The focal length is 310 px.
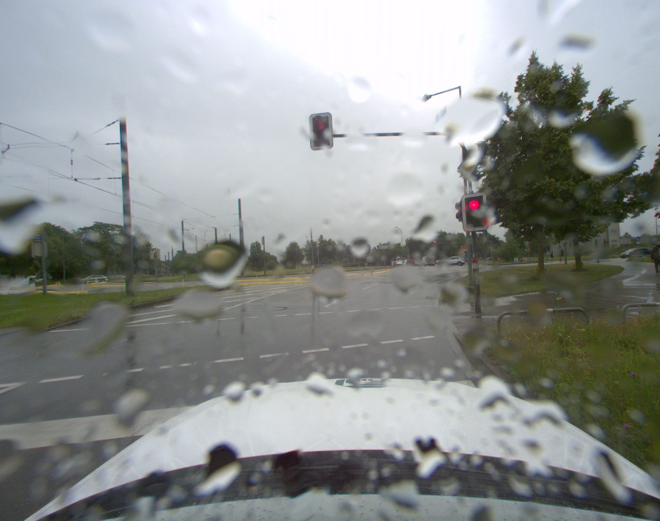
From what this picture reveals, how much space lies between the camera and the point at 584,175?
1391 centimetres

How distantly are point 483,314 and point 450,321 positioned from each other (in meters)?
1.15

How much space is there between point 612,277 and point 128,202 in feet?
81.0

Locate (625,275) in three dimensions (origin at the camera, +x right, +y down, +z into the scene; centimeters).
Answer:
(1591, 83, 1549)

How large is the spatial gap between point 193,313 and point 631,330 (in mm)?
10250

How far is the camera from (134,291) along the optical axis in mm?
15519

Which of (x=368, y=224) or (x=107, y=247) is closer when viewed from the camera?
(x=368, y=224)

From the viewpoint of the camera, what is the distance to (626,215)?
1878 cm

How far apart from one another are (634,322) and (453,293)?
7.57 m

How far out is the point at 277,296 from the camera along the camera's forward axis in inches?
546

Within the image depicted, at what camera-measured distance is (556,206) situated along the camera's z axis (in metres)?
14.1

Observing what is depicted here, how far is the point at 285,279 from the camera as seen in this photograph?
27007mm

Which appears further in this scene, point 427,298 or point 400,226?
point 400,226

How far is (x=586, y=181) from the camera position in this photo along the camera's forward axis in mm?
12745

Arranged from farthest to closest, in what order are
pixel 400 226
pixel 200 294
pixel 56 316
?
pixel 400 226
pixel 200 294
pixel 56 316

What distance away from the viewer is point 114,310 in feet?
33.8

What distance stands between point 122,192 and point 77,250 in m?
80.3

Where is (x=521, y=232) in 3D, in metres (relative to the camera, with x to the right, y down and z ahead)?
(15.17, -2.18, 23.39)

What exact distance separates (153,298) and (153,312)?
2.69 m

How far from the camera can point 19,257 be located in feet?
186

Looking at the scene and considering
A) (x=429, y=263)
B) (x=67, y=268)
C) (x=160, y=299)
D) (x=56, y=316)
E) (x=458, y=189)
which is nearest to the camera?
(x=458, y=189)

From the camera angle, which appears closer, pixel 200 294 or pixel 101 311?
pixel 101 311

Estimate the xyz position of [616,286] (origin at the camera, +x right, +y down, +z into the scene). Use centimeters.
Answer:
(1130, 101, 1134)
